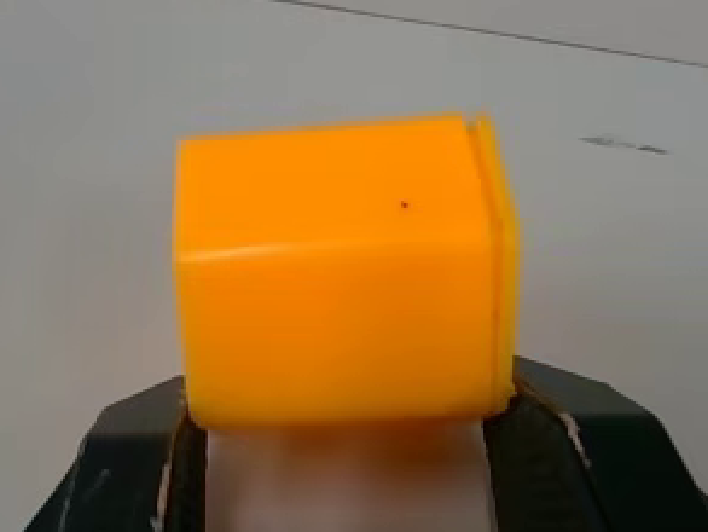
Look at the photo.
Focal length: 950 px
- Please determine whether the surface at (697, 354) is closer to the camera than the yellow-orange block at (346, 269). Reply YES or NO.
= NO
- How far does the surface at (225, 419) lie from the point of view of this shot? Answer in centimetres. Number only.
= 8.6
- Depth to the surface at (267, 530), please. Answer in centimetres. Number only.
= 9.6
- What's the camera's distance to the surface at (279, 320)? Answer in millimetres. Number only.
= 83
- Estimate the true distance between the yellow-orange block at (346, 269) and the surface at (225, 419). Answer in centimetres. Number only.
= 1.8
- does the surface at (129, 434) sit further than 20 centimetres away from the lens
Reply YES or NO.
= NO
